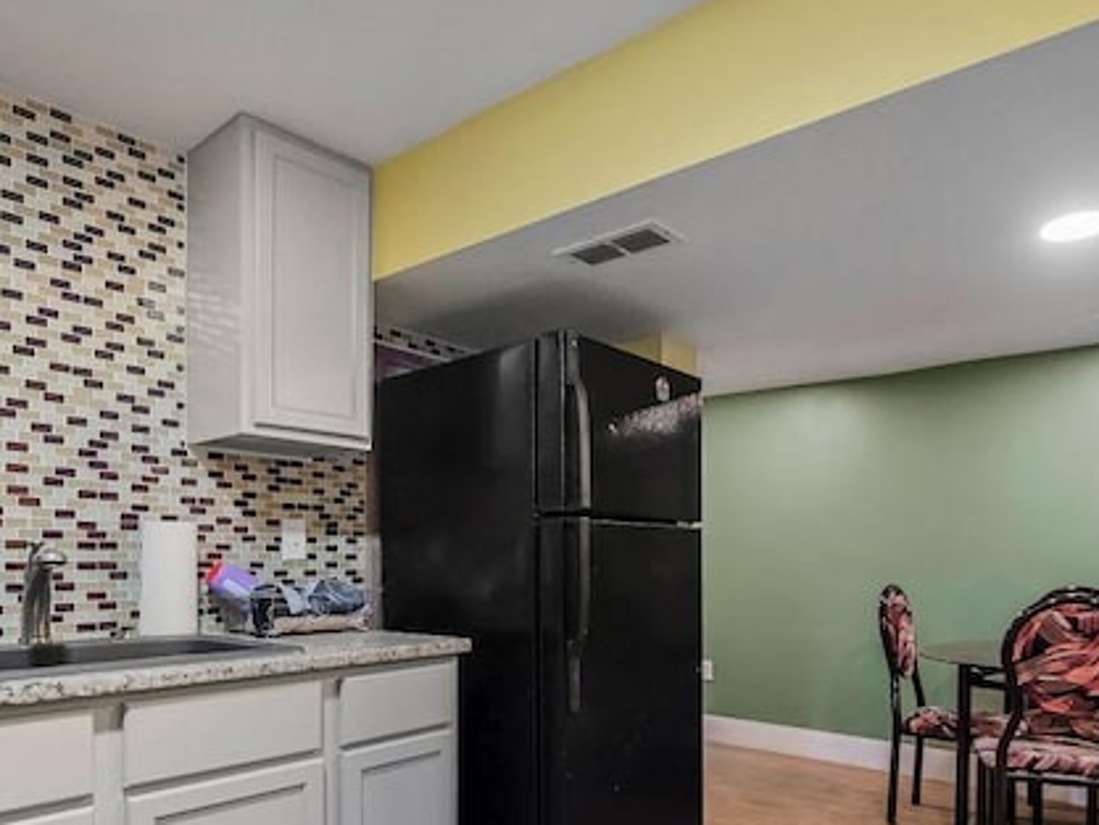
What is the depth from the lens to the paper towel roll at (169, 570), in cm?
214.1
